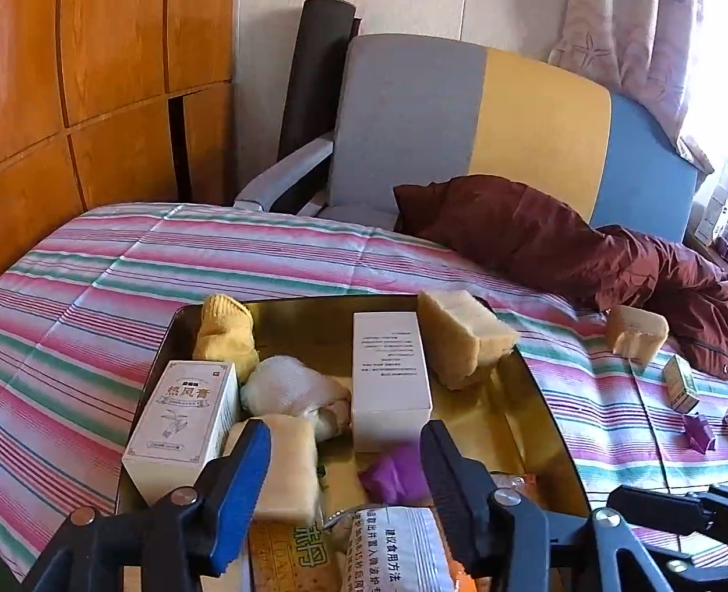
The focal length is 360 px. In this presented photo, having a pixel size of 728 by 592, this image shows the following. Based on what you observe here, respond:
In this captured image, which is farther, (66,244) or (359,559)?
(66,244)

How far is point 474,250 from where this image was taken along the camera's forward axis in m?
0.452

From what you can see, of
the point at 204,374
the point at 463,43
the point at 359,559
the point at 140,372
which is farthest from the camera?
the point at 463,43

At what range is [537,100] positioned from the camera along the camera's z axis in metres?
0.773

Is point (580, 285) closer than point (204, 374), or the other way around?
point (204, 374)

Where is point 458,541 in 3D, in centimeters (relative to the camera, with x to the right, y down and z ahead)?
(2.4, 5.9, 7.0)

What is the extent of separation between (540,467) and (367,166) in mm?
892

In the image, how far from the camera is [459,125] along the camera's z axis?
2.786 ft

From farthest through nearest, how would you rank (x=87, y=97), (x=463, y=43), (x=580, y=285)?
(x=463, y=43), (x=87, y=97), (x=580, y=285)

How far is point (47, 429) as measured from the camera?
0.205m

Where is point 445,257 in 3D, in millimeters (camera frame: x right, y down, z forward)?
(106, -52, 461)

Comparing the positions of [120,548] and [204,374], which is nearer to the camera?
[120,548]

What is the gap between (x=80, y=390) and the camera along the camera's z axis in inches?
9.65

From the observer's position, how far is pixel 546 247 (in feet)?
1.280

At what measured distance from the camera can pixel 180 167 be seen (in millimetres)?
1005

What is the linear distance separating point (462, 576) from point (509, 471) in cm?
13.2

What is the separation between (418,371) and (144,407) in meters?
0.183

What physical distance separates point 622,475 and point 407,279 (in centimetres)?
31.1

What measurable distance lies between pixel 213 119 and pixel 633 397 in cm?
134.1

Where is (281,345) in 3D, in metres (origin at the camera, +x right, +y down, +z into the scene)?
(-0.073, 0.044, 0.312)

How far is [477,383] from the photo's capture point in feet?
0.977

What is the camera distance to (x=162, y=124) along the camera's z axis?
85.2cm

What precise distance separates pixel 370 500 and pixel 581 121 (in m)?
1.015
